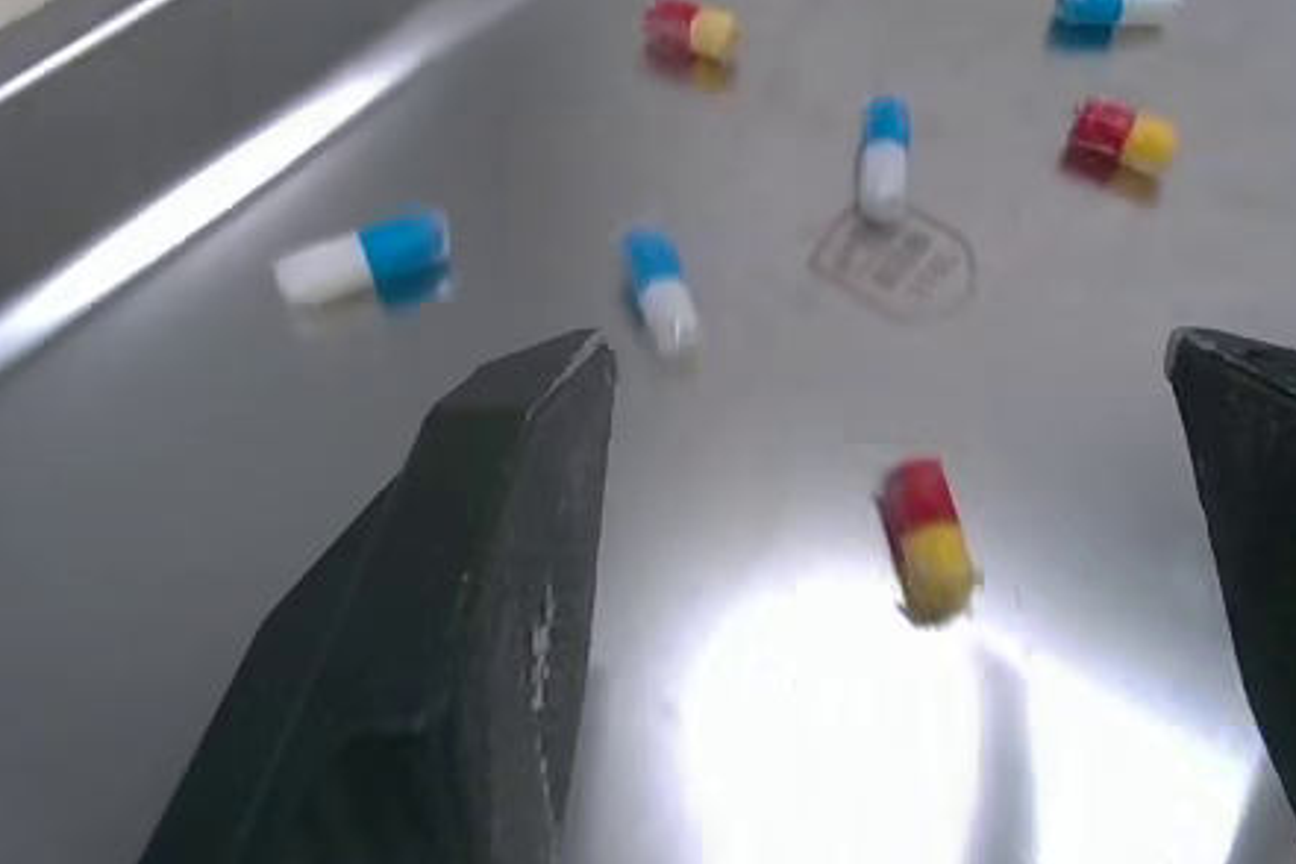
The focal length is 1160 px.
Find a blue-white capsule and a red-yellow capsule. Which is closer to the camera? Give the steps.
Blue-white capsule: pixel (380, 257), depth: about 15.7 cm
Red-yellow capsule: pixel (936, 571), depth: about 13.6 cm
Depths: 13.6 < 15.7
Closer: red-yellow capsule
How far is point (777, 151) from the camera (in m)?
0.19
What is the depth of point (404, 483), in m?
0.07
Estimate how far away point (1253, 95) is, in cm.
20.0
